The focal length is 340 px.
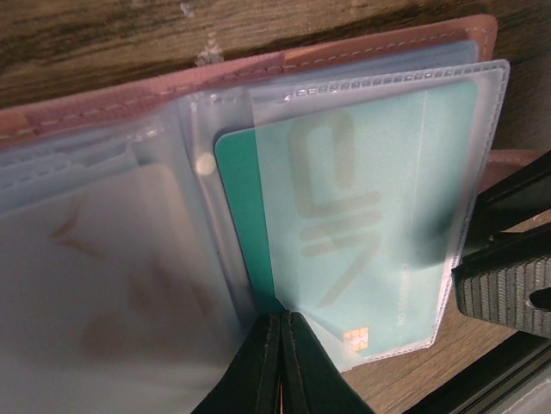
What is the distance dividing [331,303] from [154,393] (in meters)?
0.048

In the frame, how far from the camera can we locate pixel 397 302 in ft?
0.326

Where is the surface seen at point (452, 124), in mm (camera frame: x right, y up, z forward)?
(38, 19, 73)

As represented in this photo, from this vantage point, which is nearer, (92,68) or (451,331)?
(92,68)

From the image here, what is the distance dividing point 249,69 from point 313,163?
0.071ft

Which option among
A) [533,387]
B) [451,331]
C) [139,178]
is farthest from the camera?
[533,387]

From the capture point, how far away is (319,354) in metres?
0.066

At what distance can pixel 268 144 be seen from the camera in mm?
63

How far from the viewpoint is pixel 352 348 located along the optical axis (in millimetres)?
106

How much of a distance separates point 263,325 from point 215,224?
0.030 meters

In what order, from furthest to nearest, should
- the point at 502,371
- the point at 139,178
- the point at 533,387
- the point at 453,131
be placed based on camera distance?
the point at 533,387, the point at 502,371, the point at 453,131, the point at 139,178

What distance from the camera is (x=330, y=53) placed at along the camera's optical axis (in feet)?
0.219

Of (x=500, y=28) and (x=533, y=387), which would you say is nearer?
(x=500, y=28)

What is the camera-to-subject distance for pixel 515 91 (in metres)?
0.102

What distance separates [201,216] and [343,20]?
0.048m

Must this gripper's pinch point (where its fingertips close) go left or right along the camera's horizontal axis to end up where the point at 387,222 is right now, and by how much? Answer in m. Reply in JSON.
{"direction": "right", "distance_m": 0.026}

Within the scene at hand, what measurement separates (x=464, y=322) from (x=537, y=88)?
0.113 meters

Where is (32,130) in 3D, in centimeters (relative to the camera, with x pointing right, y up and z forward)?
(-3.5, 1.1, 4.8)

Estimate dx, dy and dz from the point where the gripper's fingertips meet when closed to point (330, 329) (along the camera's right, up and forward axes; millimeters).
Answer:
(14, 0, 3)

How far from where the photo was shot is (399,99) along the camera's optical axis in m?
0.067

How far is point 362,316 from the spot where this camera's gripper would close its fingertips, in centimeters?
2.4

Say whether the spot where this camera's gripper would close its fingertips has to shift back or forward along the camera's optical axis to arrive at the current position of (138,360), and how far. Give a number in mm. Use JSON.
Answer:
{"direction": "back", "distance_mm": 28}

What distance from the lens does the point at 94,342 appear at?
0.060 metres

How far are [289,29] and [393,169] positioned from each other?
0.036m

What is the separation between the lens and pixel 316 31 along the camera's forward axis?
66 mm

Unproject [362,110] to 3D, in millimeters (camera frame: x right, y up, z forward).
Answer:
(16, 19, 66)

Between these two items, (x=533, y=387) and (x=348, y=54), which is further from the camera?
(x=533, y=387)
